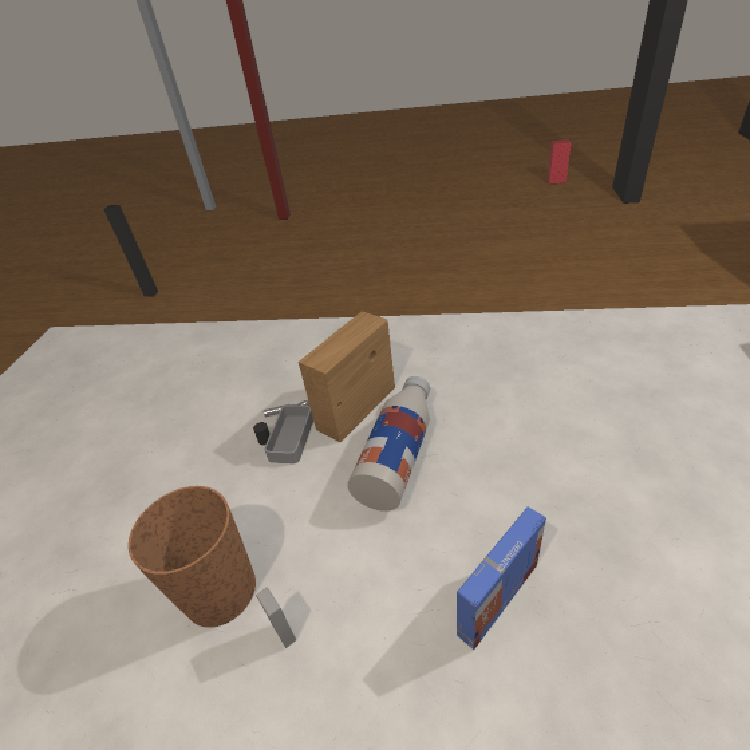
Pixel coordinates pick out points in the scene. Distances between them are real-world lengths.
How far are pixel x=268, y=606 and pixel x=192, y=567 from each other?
Approx. 6 cm
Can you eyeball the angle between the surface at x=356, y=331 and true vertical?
Approx. 90°
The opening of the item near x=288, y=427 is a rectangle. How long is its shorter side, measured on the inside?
Approx. 3 cm
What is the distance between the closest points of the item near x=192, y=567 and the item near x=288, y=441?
Approx. 11 cm
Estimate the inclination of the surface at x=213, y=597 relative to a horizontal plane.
Approx. 86°
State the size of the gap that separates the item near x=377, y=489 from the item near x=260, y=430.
Approx. 12 cm
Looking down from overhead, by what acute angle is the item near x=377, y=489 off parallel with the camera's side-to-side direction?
Approx. 71°
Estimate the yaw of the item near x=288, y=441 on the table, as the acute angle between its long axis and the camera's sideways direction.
Approx. 81°
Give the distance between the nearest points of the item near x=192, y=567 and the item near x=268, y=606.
Approx. 3 cm
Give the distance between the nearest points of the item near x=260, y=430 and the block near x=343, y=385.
Approx. 5 cm
